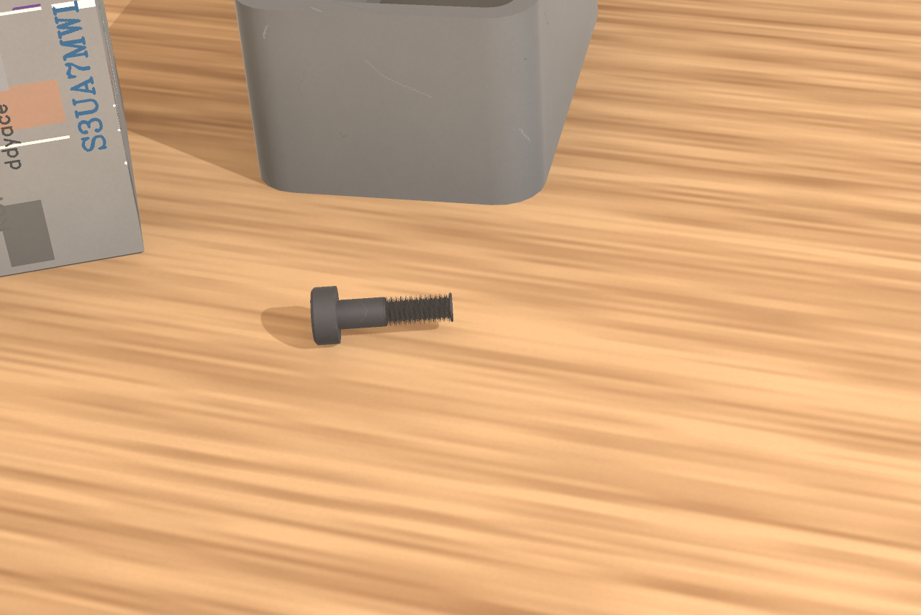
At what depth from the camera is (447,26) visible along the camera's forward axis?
1.160 ft

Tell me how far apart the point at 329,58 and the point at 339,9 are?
11 millimetres

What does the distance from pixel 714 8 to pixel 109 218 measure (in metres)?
0.17

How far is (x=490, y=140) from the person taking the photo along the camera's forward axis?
368 millimetres

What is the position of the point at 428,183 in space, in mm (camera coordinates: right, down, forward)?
(-7, -27, 377)

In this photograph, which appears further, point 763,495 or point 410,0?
point 410,0

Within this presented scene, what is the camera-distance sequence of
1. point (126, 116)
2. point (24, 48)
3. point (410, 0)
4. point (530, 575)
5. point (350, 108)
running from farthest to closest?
point (410, 0)
point (126, 116)
point (350, 108)
point (24, 48)
point (530, 575)

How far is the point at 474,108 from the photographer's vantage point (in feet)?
1.19

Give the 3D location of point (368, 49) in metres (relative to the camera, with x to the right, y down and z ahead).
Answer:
(-0.019, -0.054, 0.361)

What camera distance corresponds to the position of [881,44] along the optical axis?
16.80 inches

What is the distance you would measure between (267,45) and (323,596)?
13.3 centimetres

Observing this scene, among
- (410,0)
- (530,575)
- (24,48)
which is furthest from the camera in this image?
(410,0)

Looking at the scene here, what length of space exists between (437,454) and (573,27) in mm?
137

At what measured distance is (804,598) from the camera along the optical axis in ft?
0.91

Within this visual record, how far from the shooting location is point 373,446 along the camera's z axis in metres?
0.31

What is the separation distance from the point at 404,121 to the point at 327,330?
0.193 ft

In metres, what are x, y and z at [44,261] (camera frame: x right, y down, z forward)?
(-0.088, -0.010, 0.365)

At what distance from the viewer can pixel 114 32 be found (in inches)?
17.99

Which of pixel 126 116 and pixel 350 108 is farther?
pixel 126 116

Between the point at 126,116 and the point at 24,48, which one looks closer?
the point at 24,48

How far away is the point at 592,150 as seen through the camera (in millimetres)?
394

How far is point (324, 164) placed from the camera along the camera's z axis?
0.38 meters

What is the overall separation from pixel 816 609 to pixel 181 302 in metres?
0.15
